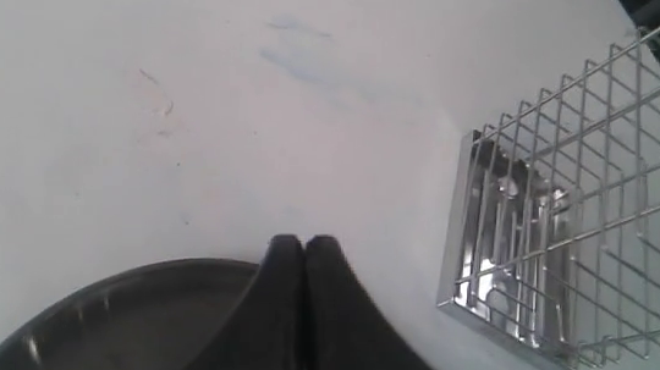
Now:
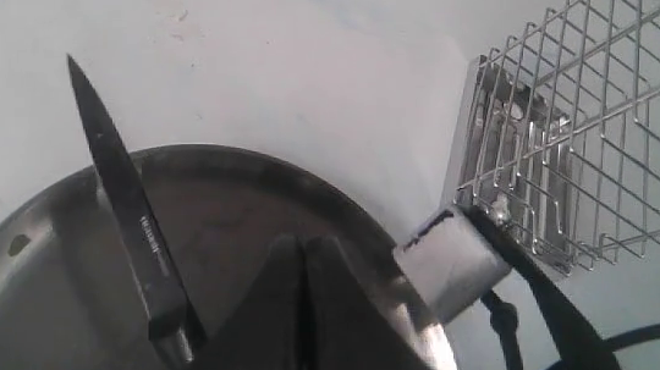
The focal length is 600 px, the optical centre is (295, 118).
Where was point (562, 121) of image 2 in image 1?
[558, 194]
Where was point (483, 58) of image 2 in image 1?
[477, 133]
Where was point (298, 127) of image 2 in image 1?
[290, 226]
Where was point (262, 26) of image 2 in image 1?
[251, 115]
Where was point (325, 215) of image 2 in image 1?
hidden
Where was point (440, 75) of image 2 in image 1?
[434, 154]
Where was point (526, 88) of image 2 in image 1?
[521, 162]
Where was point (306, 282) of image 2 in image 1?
on the gripper
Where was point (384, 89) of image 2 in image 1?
[377, 175]
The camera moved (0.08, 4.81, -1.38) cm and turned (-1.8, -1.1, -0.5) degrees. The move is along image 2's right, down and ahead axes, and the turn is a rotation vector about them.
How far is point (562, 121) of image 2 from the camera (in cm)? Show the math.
Match in image 1: (558, 194)
Lens distortion: small
Corrected for the turn = (558, 194) rotated by (1.8, 1.1, 0.5) degrees = (570, 178)
Parallax in y = 178 - 121 = 57 px
Pixels from centre = 178 - 118 = 60 px
Depth = (focal length * move down - pixels from centre * move ahead) / parallax = (600 * 4.81 - 60 * (-1.38)) / 57 = (2886 - (-82.8)) / 57 = 2968.8 / 57 = 52.1 cm
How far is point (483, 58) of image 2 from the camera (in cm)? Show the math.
Match in image 1: (477, 133)
Lens distortion: small
Corrected for the turn = (477, 133) rotated by (1.8, 1.1, 0.5) degrees = (490, 116)
Parallax in y = 116 - 58 = 58 px
Pixels from centre = 116 - 118 = -2 px
Depth = (focal length * move down - pixels from centre * move ahead) / parallax = (600 * 4.81 - (-2) * (-1.38)) / 58 = (2886 - 2.76) / 58 = 2883.24 / 58 = 49.7 cm
